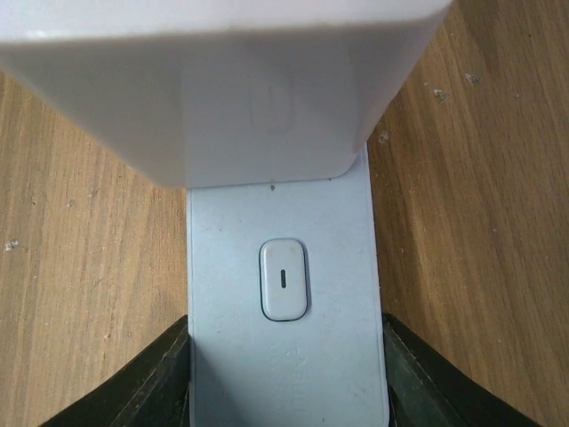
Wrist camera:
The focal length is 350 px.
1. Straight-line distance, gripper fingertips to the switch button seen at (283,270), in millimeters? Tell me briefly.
The switch button seen at (283,270) is located 26 millimeters from the end effector's fingertips.
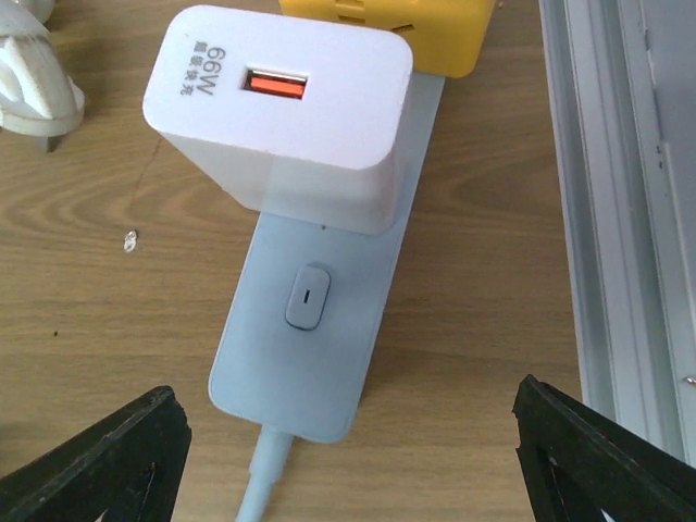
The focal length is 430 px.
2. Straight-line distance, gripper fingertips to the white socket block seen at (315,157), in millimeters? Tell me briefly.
The white socket block seen at (315,157) is located 56 millimeters from the end effector's fingertips.
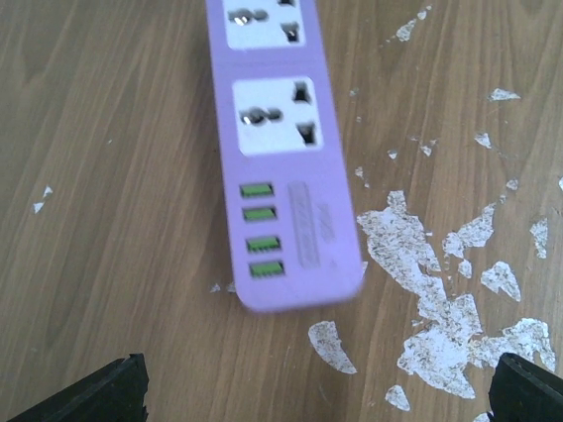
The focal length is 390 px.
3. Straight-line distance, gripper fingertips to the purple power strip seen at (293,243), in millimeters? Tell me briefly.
The purple power strip seen at (293,243) is located 64 millimeters from the end effector's fingertips.
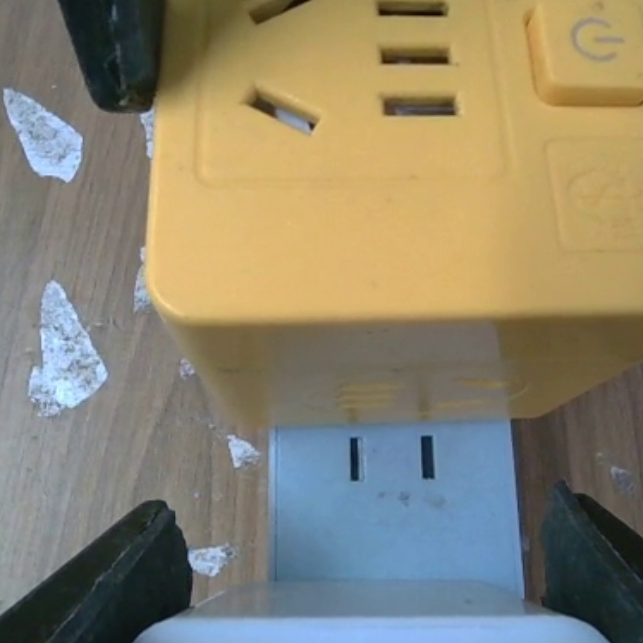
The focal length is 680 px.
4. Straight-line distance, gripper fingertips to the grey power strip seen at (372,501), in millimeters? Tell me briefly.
The grey power strip seen at (372,501) is located 21 millimeters from the end effector's fingertips.
